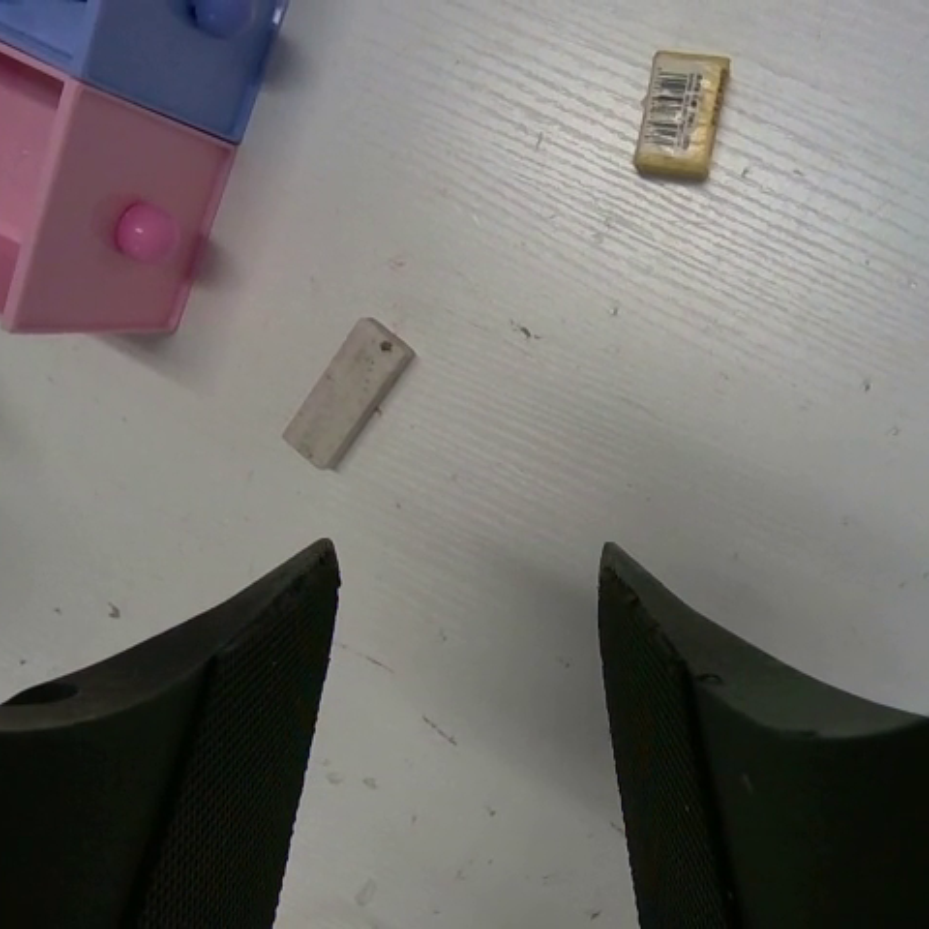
**Forward distance along the approach axis, fingertips to the blue bin seen at (184, 59)? Use centimeters. Tell me briefly.**
Still 16.2 cm.

**Where does the blue bin seen at (184, 59) sit, left or right, with respect to the gripper? Tell me briefly.**
Left, no doubt.

**lateral offset of the whitish eraser seen at (374, 357) from the gripper fingers? Use centimeters. Answer in a sentence.**
It comes to 3.7 cm left.

